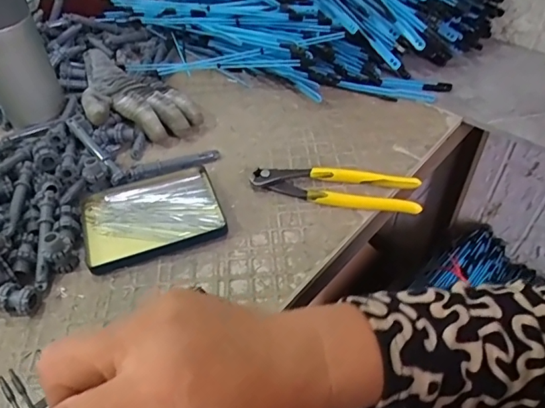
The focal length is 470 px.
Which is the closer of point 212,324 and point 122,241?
point 212,324

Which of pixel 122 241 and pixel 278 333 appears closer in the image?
pixel 278 333

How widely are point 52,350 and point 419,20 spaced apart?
54.5 centimetres

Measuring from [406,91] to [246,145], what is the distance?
21.2 centimetres

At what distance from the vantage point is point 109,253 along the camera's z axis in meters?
0.43

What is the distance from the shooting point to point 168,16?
25.18 inches

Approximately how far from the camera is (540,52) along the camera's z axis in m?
0.63

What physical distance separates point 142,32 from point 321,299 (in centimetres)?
56.7

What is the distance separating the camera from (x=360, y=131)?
549 mm

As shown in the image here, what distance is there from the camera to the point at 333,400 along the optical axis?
0.684 feet

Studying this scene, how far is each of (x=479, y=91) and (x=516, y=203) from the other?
0.30 m

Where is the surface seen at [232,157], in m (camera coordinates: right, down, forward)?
(-0.044, -0.052, 0.518)

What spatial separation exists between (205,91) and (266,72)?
3.26 inches

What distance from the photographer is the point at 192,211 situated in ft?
1.49

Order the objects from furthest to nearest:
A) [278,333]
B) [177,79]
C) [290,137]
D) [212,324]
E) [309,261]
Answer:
[177,79], [290,137], [309,261], [278,333], [212,324]

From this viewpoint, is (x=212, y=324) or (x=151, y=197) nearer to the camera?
(x=212, y=324)

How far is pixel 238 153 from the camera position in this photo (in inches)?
20.55

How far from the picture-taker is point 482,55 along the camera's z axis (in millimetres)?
632

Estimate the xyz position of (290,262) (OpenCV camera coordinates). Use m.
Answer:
(0.016, 0.052, 0.416)

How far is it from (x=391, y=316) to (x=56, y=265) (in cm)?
30.2

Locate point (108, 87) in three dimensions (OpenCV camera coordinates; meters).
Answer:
(-0.199, -0.141, 0.570)

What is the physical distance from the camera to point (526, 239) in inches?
32.09

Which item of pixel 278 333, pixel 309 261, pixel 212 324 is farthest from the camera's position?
pixel 309 261
